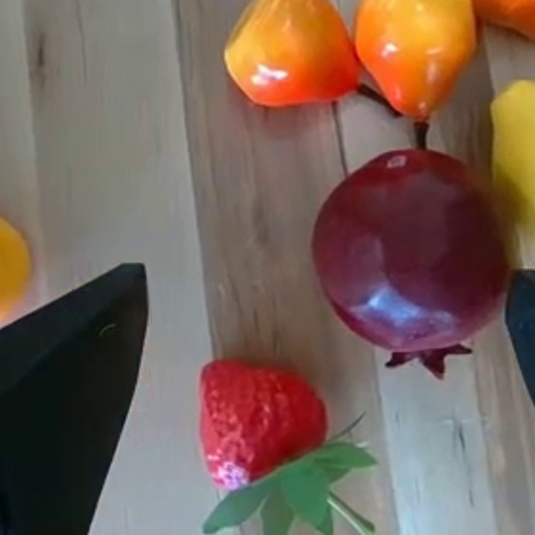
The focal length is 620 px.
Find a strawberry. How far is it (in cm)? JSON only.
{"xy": [257, 421], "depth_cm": 14.5}
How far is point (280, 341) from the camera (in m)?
0.17
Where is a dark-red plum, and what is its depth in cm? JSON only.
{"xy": [410, 250], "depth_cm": 13.0}
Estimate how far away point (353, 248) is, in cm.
13.5
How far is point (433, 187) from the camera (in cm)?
13.4
